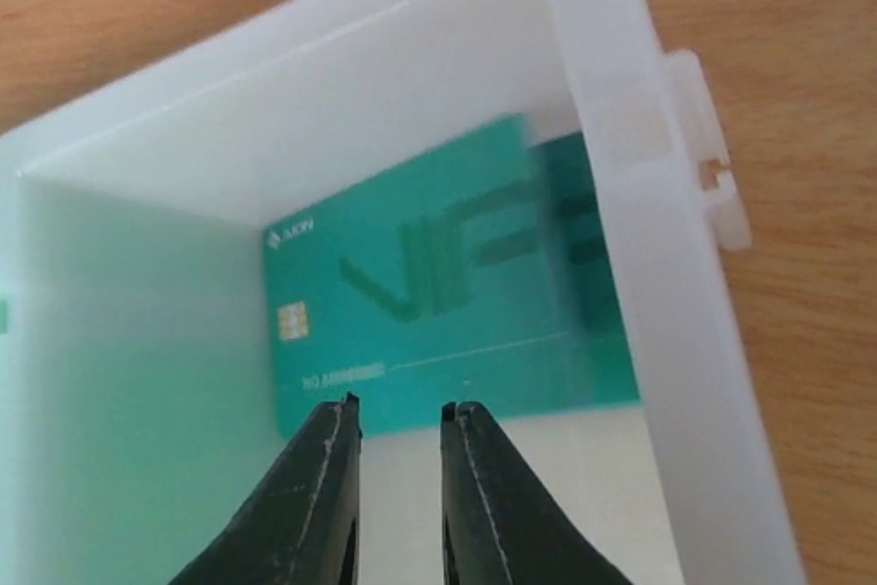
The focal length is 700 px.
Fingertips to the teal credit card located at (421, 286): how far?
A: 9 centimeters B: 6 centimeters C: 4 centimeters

B

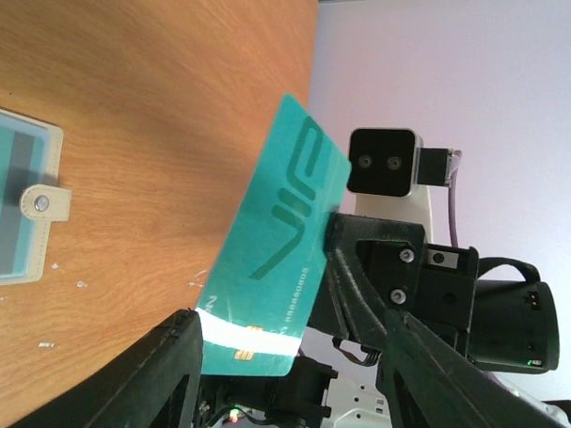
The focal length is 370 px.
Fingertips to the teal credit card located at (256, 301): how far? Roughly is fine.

2 centimeters

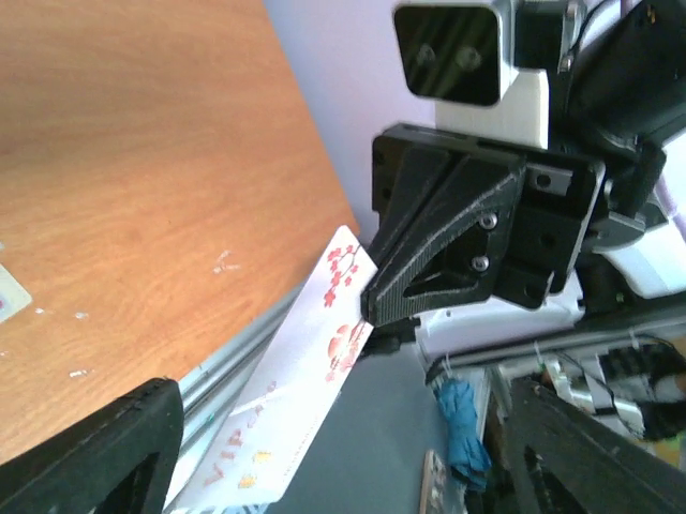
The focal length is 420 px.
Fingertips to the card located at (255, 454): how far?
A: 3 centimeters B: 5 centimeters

B

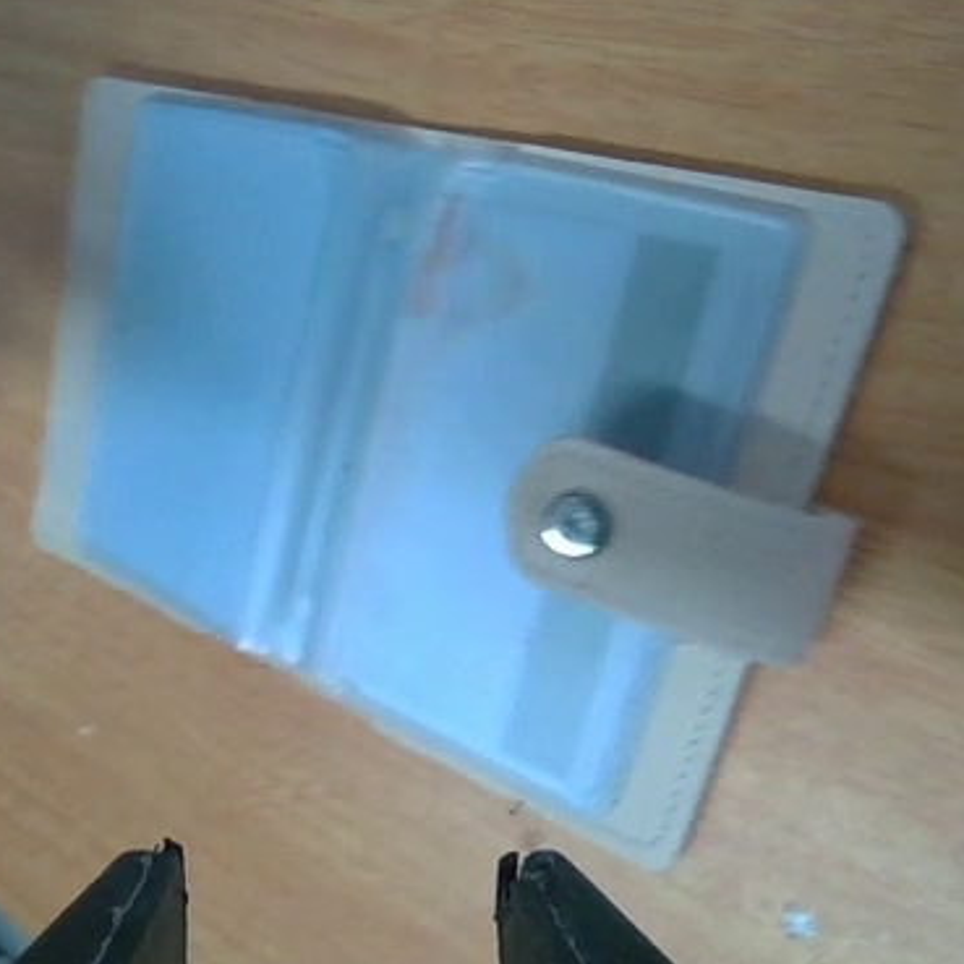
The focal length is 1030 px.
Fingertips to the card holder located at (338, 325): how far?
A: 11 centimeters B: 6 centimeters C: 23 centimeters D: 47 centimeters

A

